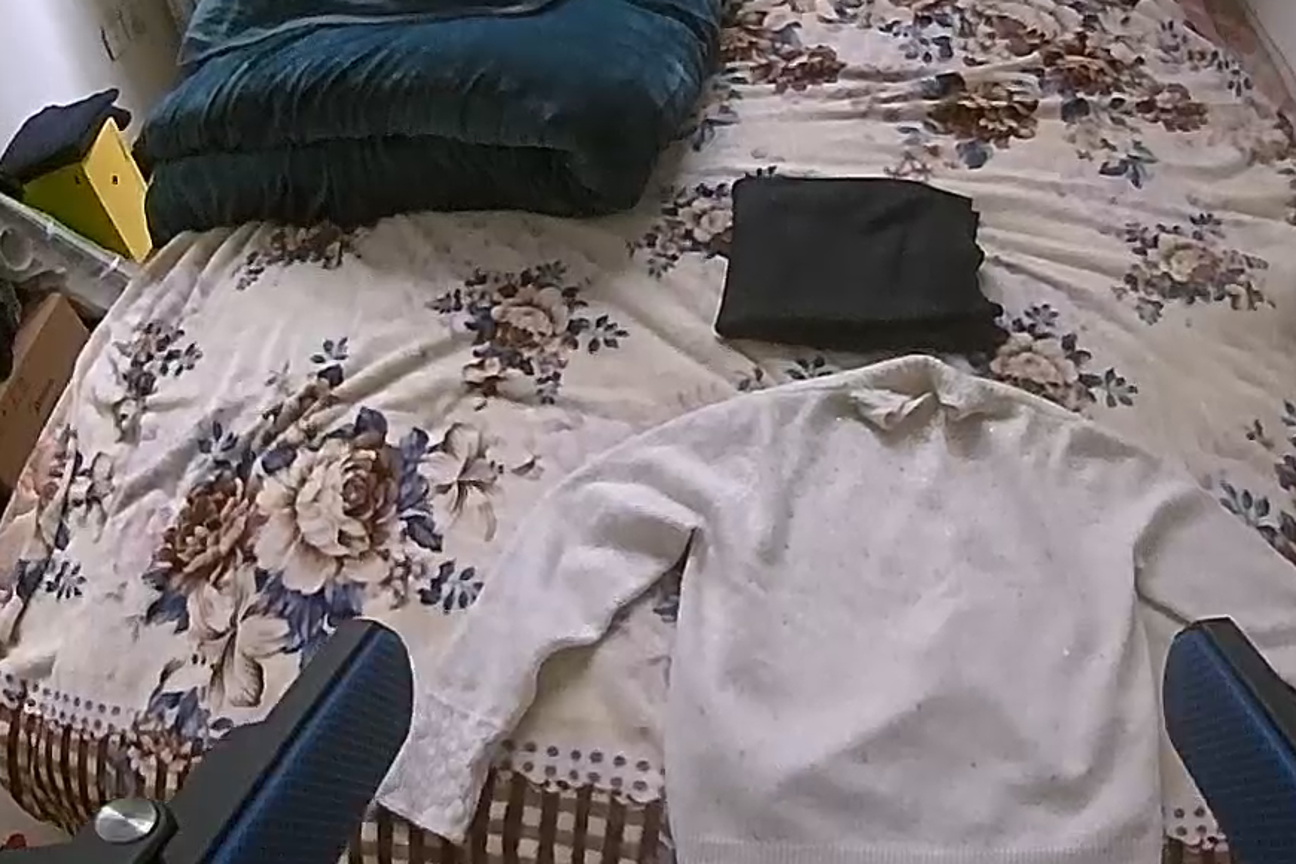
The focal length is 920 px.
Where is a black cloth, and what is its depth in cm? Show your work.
Position in the image: (832, 263)
Edge pixels: (729, 260), (978, 267)
Apparent size = √((978 - 729)² + (267 - 260)²) = 249 px
Physical size ≈ 30.6 cm
Depth = focal length × physical size / apparent size = 920 × 30.6 / 249 = 113.1 cm
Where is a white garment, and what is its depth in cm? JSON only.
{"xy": [914, 699], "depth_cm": 77.7}
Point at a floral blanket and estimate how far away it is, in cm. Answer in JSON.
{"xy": [311, 430], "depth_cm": 96.4}
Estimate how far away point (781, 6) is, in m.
1.493
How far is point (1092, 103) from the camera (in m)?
1.334
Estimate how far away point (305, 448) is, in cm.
94.8
